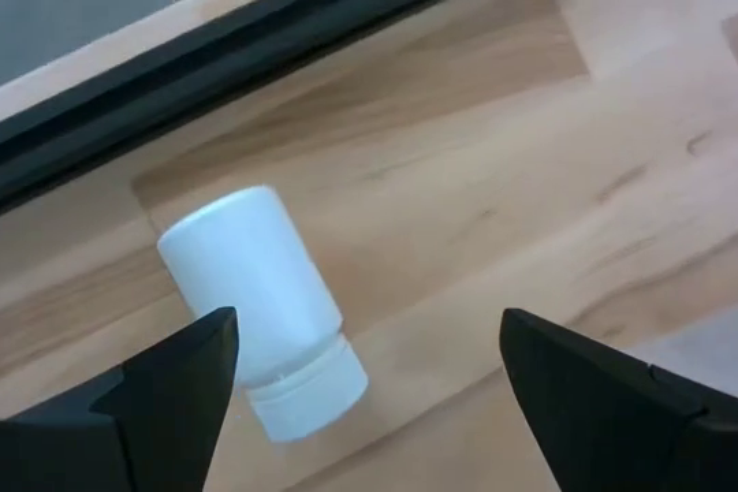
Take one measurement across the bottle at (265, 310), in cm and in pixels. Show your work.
Physical span ≈ 7.8 cm
Edge pixels: (208, 204), (326, 424)
Span in the image = √((326 − 208)² + (424 − 204)²) = 250 px
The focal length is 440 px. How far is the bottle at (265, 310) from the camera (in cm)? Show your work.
Distance = focal length × physical span ÷ span in the image = 440 × 7.8 ÷ 250 = 13.7 cm
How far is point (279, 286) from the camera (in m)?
0.138
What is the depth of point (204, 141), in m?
0.166
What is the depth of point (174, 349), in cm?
8.1
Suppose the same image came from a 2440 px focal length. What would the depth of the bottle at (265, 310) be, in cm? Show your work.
Distance = focal length × physical span ÷ span in the image = 2440 × 7.8 ÷ 250 = 76.1 cm
